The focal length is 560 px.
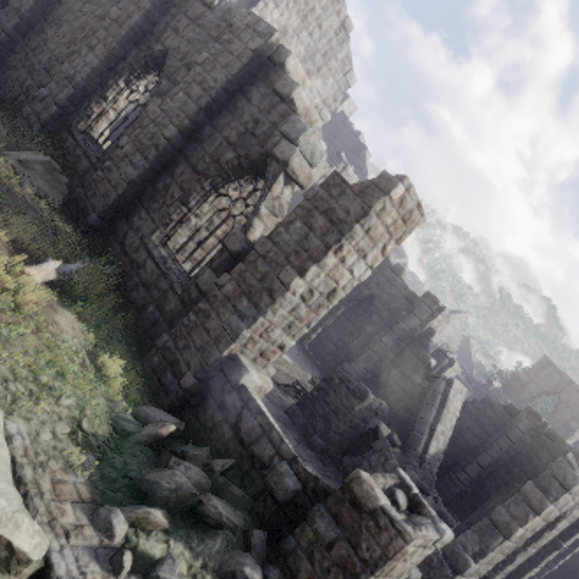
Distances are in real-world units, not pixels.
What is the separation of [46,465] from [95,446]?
0.98m

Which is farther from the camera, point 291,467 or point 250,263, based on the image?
point 250,263

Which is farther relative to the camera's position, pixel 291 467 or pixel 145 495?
pixel 291 467

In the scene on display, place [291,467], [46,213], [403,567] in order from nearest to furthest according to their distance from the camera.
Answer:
1. [403,567]
2. [291,467]
3. [46,213]

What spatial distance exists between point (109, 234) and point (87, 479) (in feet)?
25.0

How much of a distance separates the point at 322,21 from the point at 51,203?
55.4ft

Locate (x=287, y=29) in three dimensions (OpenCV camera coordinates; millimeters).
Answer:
(63, -10198, 24836)

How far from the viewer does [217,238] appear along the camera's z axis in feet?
52.7

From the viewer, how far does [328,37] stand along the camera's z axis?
2598 centimetres

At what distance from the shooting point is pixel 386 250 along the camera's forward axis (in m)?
10.8

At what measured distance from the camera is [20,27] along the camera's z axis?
20095mm

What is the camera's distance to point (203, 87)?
13.7 metres

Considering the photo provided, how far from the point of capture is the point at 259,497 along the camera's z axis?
885cm

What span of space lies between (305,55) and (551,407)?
45199 millimetres

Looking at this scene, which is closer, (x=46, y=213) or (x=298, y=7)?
(x=46, y=213)

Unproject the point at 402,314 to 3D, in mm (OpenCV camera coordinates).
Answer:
(5071, 1219, 24934)

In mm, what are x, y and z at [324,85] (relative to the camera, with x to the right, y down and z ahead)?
(1718, -8924, 27257)

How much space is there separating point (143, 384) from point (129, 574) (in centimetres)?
454

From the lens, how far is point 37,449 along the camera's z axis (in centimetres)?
683

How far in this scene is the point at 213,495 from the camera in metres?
7.66

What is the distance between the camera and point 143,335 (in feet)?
38.6

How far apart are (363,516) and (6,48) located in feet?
63.3

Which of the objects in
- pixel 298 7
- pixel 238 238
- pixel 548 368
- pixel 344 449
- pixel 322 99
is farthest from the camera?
pixel 548 368
